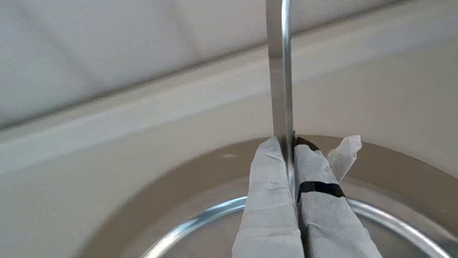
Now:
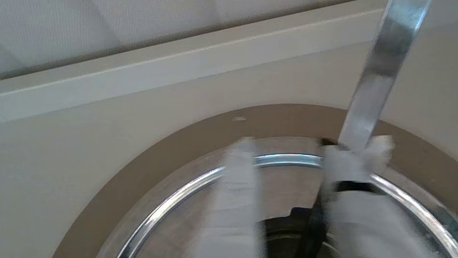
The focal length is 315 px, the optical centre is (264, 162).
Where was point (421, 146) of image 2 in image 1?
[427, 171]
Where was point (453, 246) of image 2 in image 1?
out of view
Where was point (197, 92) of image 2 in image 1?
[184, 130]
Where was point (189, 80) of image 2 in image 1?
[175, 119]
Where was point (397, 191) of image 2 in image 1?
[402, 225]
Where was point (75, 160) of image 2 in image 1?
[61, 210]
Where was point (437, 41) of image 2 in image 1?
[435, 55]
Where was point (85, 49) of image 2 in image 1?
[68, 96]
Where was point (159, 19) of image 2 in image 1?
[139, 60]
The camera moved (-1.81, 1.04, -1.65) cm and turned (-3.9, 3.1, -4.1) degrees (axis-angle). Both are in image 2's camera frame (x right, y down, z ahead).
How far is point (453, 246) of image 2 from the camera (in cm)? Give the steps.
Same point in image 1: out of view, so can't triangulate
Depth by eye ≈ 18.3 cm
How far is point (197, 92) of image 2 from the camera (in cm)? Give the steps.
Same point in image 1: (184, 130)
Lens distortion: small
Corrected for the turn = (184, 130) rotated by (3.9, -3.1, 4.1) degrees = (168, 101)
Shift in x = 168 − 197 = -29 px
Pixels from centre = 168 − 264 = -96 px
Depth = (focal length × move right − pixels from centre × move ahead) / shift = (315 × (-1.81) − (-96) × (-1.65)) / (-29) = (-570.15 − 158.4) / (-29) = -728.55 / (-29) = 25.1 cm
